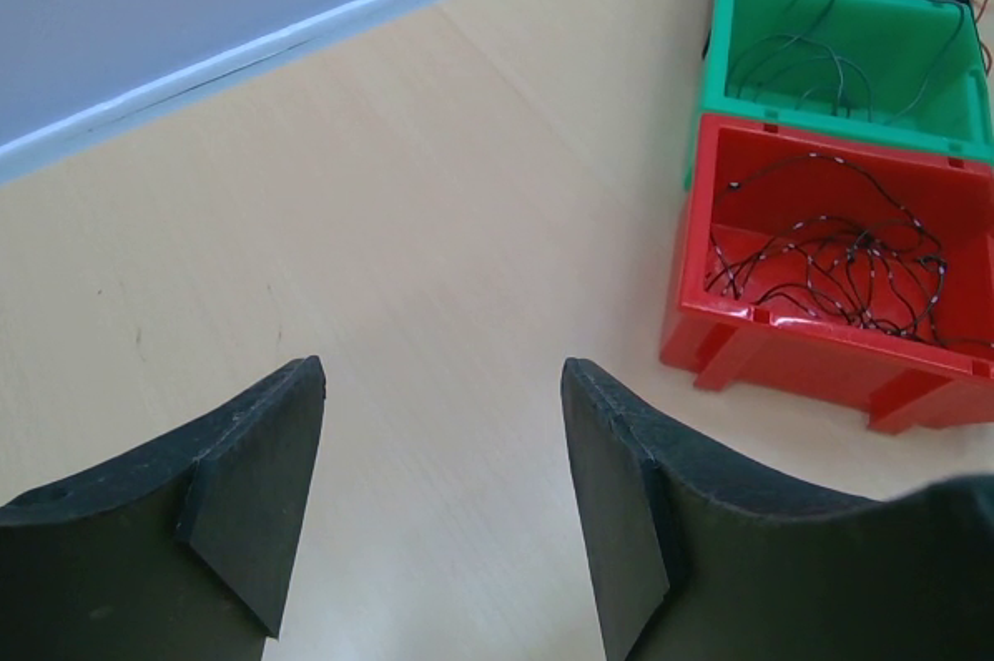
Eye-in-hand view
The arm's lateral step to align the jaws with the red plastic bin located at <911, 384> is 8.1 inches to the right.
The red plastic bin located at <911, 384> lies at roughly 11.4 inches from the camera.
